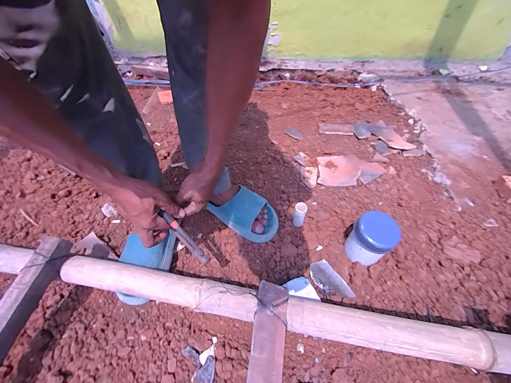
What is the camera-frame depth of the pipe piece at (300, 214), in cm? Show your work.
Opposite edges: (302, 202), (295, 226)
Real span parallel to the image plane ≈ 7.2 cm
Apparent span = √((302 − 295)² + (226 − 202)²) = 25 px
Focal length ≈ 230 px
Distance from the camera = focal length × real span / apparent span = 230 × 7.2 / 25 = 66.2 cm
